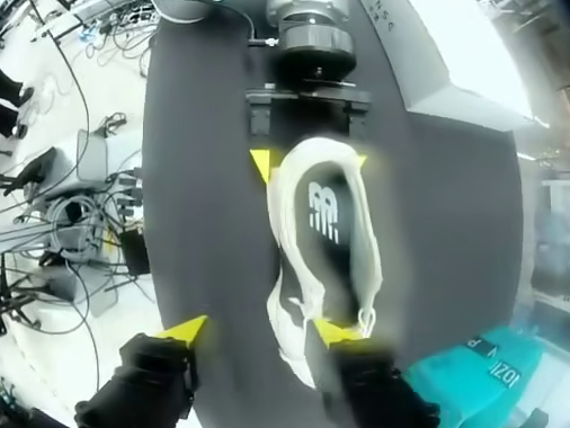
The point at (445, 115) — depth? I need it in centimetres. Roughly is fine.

29

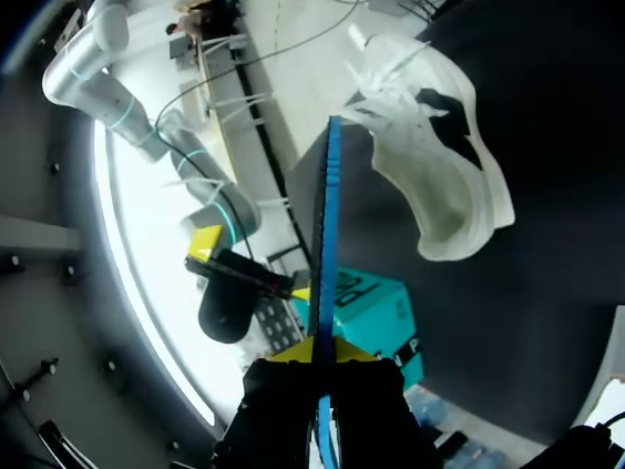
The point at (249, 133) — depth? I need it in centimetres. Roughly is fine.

314

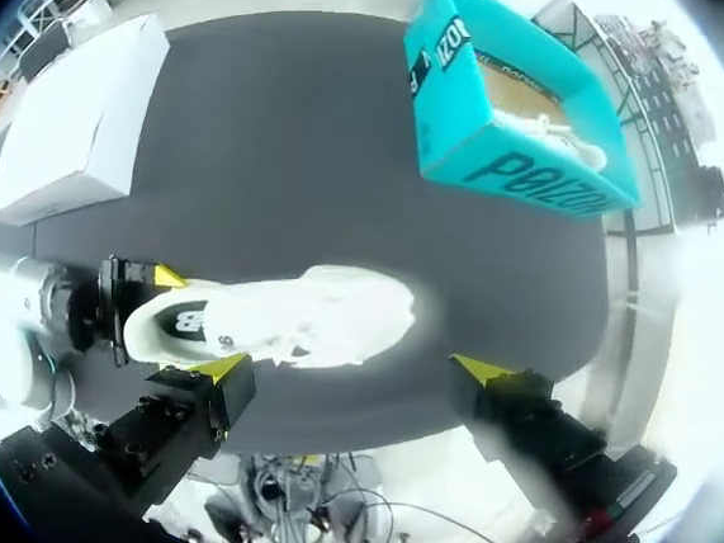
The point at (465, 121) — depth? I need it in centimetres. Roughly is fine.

21

